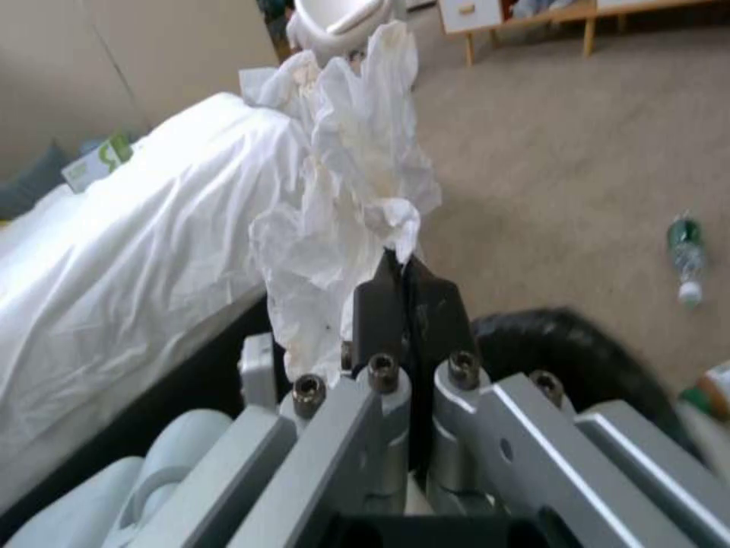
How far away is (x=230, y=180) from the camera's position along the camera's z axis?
66.6 cm

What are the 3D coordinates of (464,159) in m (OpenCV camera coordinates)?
(0.404, -0.360, 1.515)

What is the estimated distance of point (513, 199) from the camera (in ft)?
3.929

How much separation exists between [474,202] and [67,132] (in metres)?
3.097

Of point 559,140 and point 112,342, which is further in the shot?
point 559,140

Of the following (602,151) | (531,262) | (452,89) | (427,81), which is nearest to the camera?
(531,262)

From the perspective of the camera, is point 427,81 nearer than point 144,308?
No

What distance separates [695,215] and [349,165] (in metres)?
1.050

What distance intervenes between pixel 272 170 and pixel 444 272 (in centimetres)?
60.8

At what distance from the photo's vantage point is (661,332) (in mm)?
713

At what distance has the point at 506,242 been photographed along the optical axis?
1.080m

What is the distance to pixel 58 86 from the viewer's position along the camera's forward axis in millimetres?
2712

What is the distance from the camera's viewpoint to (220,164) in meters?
0.678

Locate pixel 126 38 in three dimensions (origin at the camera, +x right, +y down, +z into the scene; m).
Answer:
(-1.876, -1.404, 2.886)

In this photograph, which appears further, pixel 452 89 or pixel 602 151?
pixel 452 89

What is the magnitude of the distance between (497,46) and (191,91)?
8.175 ft

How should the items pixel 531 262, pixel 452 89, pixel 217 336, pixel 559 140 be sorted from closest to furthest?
1. pixel 217 336
2. pixel 531 262
3. pixel 559 140
4. pixel 452 89

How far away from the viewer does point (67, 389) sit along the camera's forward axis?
0.626 metres

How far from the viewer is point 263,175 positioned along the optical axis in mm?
673

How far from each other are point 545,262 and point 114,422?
1006mm

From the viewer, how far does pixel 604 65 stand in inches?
58.98

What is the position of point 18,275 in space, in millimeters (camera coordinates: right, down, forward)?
(-623, -1, 663)

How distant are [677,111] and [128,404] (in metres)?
1.554
